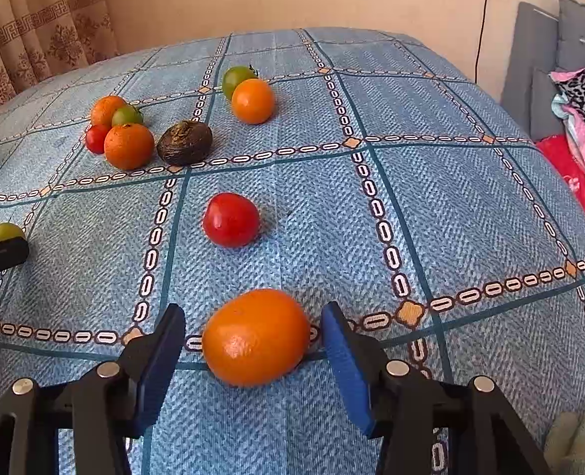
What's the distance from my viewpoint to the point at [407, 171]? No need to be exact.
roughly 18cm
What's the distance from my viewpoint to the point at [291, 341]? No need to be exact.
roughly 10cm
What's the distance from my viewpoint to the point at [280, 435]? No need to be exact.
roughly 10cm
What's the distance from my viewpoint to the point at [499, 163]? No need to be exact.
roughly 19cm
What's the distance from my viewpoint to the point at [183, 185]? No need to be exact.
roughly 19cm
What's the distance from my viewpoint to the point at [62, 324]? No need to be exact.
roughly 13cm
